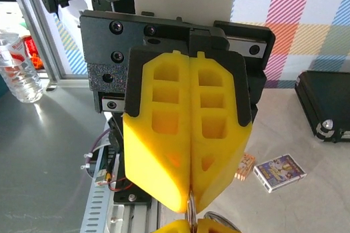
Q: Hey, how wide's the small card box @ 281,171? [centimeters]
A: roughly 6 cm
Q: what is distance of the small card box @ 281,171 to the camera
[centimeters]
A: The small card box @ 281,171 sits about 52 cm away.
